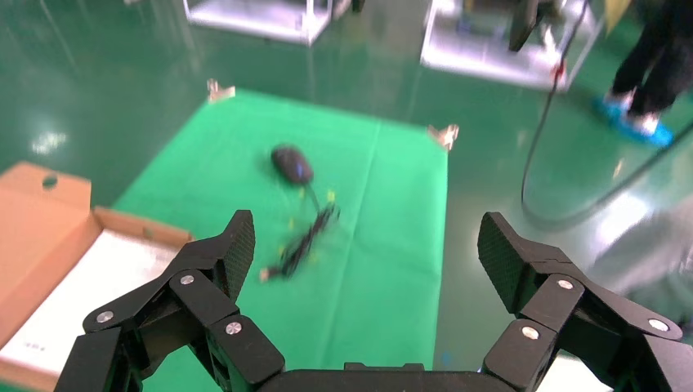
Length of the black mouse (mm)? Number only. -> 89
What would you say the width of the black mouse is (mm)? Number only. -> 50
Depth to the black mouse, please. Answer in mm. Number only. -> 624
